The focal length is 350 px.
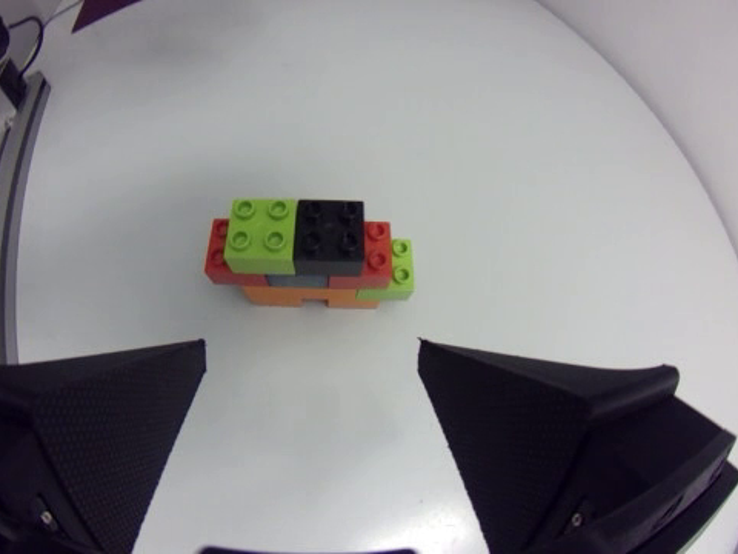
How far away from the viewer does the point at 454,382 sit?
90 mm

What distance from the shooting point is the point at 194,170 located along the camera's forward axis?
0.248 metres

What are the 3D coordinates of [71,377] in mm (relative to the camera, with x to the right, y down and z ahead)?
(-53, 20, 44)

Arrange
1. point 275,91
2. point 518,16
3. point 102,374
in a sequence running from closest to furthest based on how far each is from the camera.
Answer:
point 102,374
point 275,91
point 518,16

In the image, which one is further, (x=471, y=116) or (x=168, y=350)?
(x=471, y=116)

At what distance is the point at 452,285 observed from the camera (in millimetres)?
238

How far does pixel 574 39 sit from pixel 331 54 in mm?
474

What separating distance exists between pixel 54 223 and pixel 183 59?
0.236 m

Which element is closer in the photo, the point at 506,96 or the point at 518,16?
the point at 506,96

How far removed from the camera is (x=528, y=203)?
273 mm

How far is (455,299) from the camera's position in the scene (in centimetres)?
23.5

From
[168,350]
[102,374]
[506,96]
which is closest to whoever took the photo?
[102,374]

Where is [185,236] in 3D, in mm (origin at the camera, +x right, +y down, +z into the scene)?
(-132, -29, 227)

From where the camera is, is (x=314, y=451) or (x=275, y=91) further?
(x=275, y=91)

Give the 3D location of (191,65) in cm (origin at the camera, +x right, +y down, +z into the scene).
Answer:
(-18.9, -23.5, 29.9)

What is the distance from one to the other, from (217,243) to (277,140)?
137mm

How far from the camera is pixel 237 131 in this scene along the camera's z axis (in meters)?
0.267

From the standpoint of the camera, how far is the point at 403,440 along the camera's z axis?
0.198 meters

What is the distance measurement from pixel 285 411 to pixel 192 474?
7.4 centimetres

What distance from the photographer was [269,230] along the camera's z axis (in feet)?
0.503

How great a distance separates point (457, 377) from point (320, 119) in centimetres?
25.9

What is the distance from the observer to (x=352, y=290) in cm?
19.0

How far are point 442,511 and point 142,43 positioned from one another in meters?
0.590
